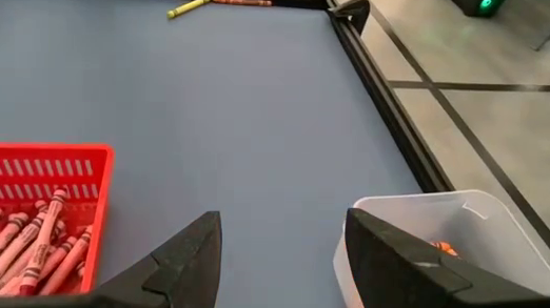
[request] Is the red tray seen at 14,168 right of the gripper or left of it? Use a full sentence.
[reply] Measured against the claw, the red tray seen at 14,168 lies left.
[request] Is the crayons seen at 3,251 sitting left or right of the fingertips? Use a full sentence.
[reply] The lateral correction needed for the crayons seen at 3,251 is to the left.
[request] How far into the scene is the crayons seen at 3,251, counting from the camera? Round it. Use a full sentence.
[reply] The camera sees the crayons seen at 3,251 at a depth of 23 cm.
